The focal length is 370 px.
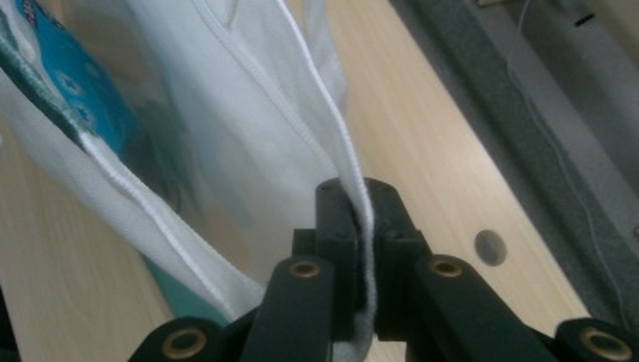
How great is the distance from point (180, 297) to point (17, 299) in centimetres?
14.5

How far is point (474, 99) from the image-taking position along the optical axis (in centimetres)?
145.4

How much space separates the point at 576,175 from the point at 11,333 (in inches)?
67.26

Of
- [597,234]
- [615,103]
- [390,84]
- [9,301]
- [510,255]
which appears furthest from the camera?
[615,103]

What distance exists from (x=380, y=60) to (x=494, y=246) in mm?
313

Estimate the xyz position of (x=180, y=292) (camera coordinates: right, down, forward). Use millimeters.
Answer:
(-142, 115, 378)

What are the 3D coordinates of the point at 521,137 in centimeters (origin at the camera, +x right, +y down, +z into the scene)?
(78.8, -17.0, 144.5)

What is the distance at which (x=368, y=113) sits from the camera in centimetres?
52.3

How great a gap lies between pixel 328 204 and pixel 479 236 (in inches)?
18.15

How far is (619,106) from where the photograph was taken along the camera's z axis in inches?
65.28

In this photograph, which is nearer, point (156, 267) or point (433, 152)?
point (156, 267)

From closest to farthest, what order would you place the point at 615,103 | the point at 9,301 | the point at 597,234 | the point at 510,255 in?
the point at 9,301 → the point at 510,255 → the point at 597,234 → the point at 615,103

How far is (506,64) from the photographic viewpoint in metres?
1.57

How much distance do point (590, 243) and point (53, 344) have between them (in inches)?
62.39

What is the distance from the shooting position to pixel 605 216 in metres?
1.41

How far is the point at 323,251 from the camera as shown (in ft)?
0.25

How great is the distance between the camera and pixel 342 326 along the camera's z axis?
0.259ft

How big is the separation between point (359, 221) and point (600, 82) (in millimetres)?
2088

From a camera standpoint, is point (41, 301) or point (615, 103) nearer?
point (41, 301)

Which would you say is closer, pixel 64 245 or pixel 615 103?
pixel 64 245

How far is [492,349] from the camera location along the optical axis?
0.05m

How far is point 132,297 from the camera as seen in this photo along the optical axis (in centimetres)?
36.7

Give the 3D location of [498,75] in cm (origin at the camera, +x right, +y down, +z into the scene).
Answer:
(73.7, -43.4, 153.3)
